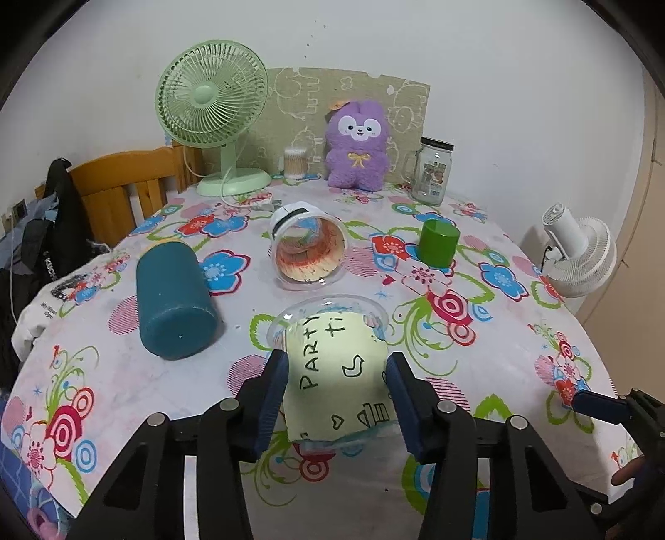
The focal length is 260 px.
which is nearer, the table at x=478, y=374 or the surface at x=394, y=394 The surface at x=394, y=394, it seems.
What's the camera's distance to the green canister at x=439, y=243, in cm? Looks like 29.0cm.
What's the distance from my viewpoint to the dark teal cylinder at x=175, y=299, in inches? 6.0in.
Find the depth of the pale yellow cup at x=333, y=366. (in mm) 114mm.
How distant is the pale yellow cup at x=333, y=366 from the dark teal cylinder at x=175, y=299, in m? Approximately 0.120m.
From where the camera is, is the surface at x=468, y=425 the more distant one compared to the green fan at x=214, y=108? no
